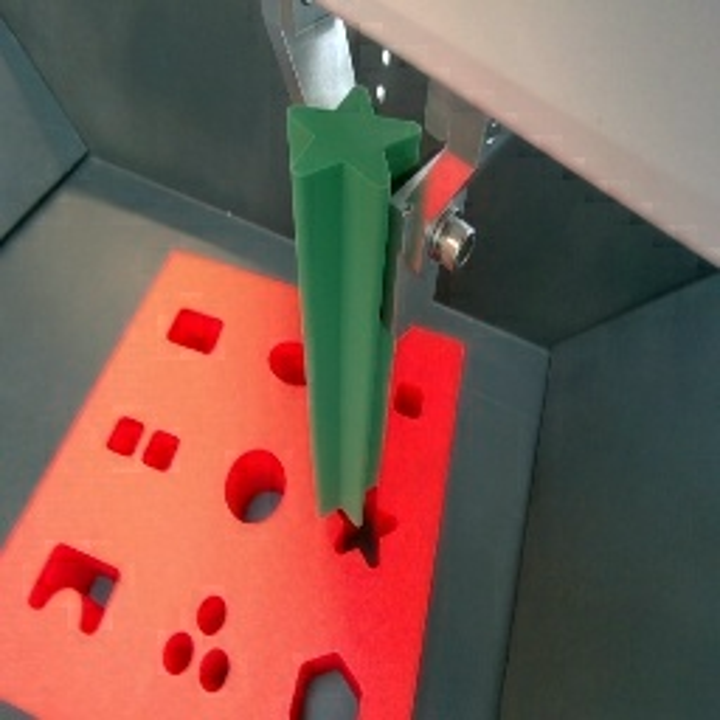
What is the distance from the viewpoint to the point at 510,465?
324mm

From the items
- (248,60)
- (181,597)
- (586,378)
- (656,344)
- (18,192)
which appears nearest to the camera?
(181,597)

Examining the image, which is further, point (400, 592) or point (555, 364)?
point (555, 364)

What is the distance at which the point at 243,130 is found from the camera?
1.258ft

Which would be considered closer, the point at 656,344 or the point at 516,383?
the point at 656,344

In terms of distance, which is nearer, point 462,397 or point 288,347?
point 288,347

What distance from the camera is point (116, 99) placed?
421 millimetres

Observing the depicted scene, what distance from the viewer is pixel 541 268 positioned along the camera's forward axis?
337 mm

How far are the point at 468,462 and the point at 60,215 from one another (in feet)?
1.377

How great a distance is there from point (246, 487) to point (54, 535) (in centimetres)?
10.7

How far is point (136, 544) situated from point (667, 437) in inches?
12.23

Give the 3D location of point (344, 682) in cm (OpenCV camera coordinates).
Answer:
(-0.4, 14.3, 25.7)

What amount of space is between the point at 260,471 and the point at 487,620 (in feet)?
0.531

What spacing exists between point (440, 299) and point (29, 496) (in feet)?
1.095

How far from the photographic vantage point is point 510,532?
30.2 centimetres

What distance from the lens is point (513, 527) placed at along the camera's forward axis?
0.304 metres

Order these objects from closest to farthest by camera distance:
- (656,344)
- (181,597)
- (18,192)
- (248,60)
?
(181,597)
(656,344)
(248,60)
(18,192)

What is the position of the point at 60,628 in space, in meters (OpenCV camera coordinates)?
(-0.150, 0.104, 0.224)

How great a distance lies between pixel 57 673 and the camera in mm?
215

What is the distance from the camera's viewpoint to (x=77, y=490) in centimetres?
25.6

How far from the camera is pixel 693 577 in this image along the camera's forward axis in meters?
0.215

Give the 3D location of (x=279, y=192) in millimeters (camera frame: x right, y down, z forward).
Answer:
(-66, -115, 400)

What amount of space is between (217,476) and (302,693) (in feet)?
0.338
